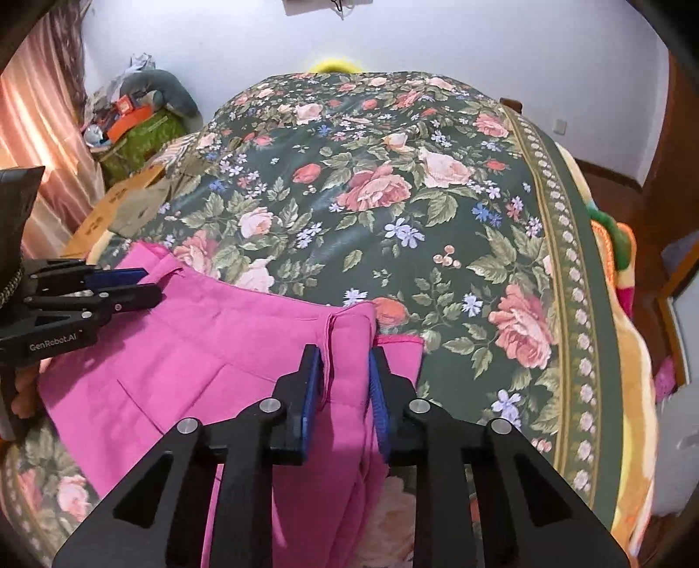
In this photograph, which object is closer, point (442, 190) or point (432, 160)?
point (442, 190)

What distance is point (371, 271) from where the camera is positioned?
0.17 metres

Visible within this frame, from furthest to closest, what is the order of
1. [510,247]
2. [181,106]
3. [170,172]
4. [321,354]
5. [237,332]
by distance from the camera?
1. [181,106]
2. [170,172]
3. [510,247]
4. [237,332]
5. [321,354]

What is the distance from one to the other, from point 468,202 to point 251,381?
0.20 m

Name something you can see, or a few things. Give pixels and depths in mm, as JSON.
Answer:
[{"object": "pants", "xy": [219, 363], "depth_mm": 135}]

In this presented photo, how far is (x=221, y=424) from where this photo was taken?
0.07 meters

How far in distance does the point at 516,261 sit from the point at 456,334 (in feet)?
0.26

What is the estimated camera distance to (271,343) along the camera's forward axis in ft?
0.46

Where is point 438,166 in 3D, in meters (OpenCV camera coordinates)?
(0.091, -0.115, 0.223)

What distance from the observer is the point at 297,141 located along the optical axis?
271 mm

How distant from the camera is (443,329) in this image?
5.70 inches

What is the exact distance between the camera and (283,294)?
18.2cm

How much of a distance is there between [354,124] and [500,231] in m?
0.22

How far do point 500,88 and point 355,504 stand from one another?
1.59 m

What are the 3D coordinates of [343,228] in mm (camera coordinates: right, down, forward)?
(2, -46, 200)

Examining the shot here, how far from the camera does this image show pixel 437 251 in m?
0.17

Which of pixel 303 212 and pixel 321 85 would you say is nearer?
pixel 303 212

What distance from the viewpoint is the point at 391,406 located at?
0.261ft
